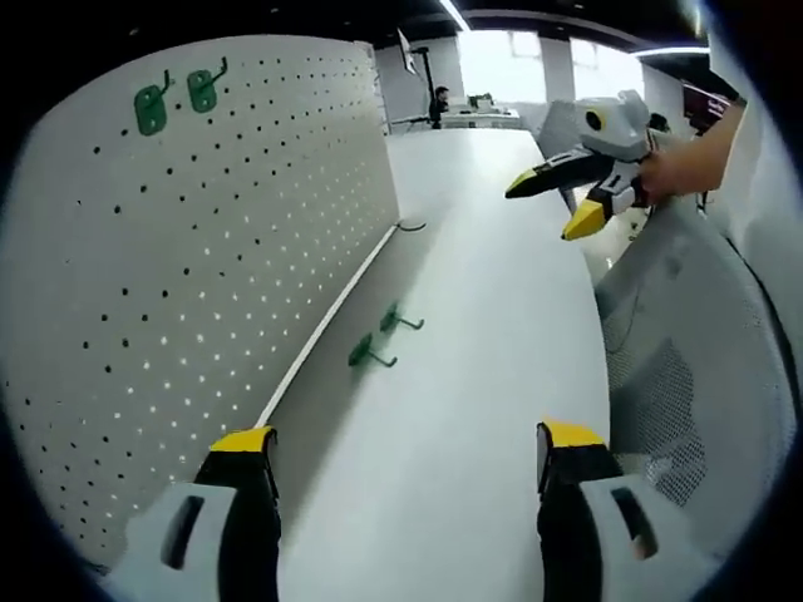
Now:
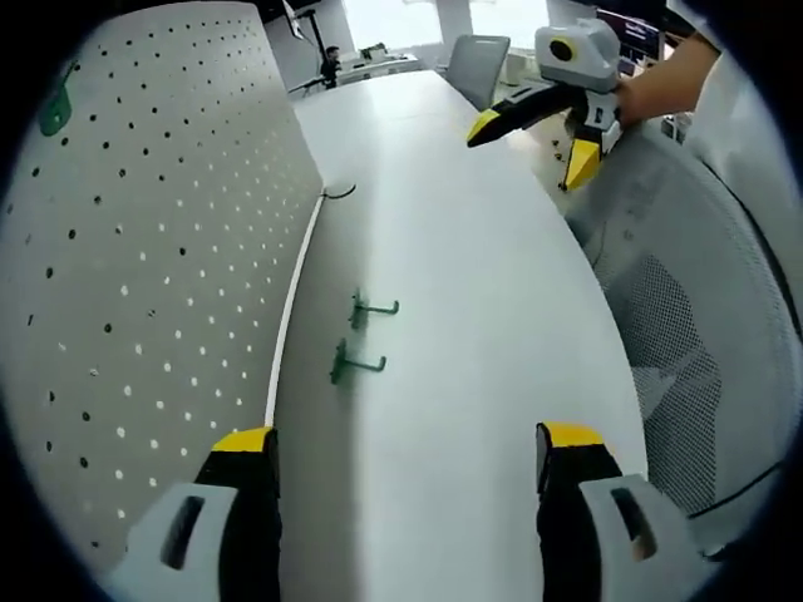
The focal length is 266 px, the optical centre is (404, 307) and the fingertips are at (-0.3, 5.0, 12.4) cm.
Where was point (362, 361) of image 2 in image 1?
[380, 356]
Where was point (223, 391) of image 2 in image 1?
[252, 352]
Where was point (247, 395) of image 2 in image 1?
[271, 364]
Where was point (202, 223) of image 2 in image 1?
[278, 227]
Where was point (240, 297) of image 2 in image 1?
[291, 292]
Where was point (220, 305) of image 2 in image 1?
[273, 292]
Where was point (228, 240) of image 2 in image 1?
[296, 245]
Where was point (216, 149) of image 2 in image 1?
[305, 172]
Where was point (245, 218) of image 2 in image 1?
[314, 232]
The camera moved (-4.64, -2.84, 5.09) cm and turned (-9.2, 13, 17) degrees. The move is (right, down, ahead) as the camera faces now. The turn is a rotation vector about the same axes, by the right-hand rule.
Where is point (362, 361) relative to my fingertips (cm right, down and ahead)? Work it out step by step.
In image 1: (380, 356)
Lens distortion: small
Corrected for the turn = (380, 356) rotated by (9.2, -13, -17) degrees = (328, 328)
Disparity in x = 328 - 362 = -34 px
Pixels from centre = 328 - 404 = -76 px
Depth = (focal length * move right - pixels from centre * move ahead) / disparity = (266 * (-4.64) - (-76) * 5.09) / (-34) = (-1234.24 - (-386.84)) / (-34) = -847.4 / (-34) = 24.9 cm
Right of the camera ≈ -4.1 cm
Down from the camera ≈ 5.2 cm
Offset = (right, down, depth) - fingertips = (-4.1, 5.2, 24.9) - (-0.3, 5.0, 12.4) = (-3.8, 0.2, 12.5) cm
Between the fingers? no
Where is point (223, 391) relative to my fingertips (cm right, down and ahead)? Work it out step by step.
In image 1: (252, 352)
Lens distortion: too large to triangulate
Estimated depth ≈ 16.6 cm
Right of the camera ≈ -14.3 cm
Down from the camera ≈ 6.7 cm
Offset = (right, down, depth) - fingertips = (-14.3, 6.7, 16.6) - (-0.3, 5.0, 12.4) = (-14.0, 1.7, 4.2) cm
Between the fingers? no
